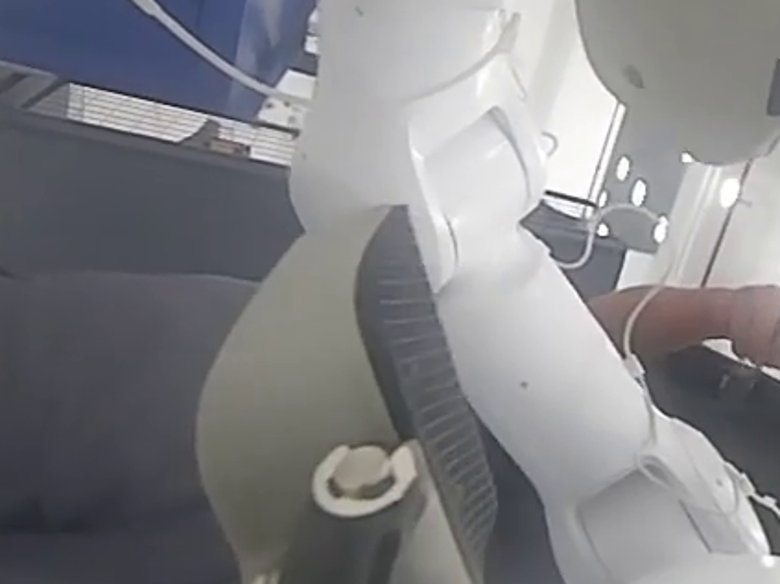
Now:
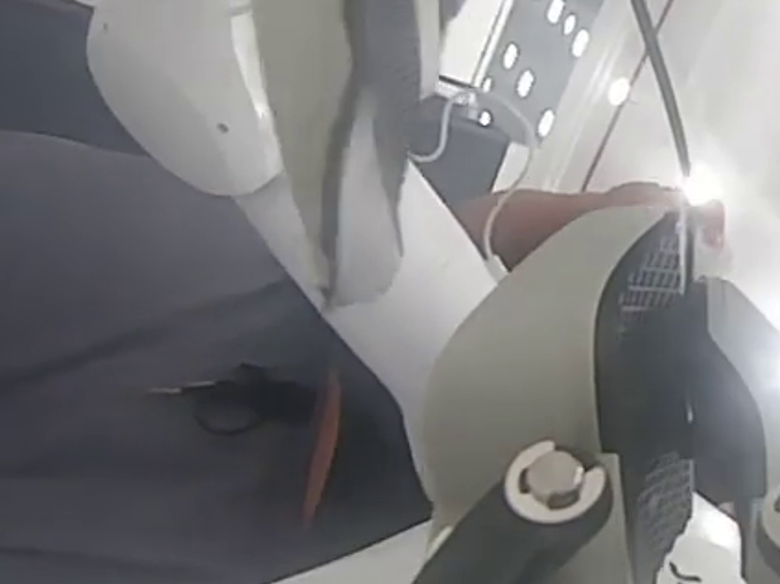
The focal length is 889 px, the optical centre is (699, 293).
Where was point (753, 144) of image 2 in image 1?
out of view
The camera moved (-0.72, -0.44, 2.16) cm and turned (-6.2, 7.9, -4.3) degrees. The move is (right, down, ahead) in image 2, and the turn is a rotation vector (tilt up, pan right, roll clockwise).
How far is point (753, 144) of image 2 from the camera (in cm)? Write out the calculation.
Same point in image 1: out of view, so can't triangulate
Depth ≈ 693.4 cm
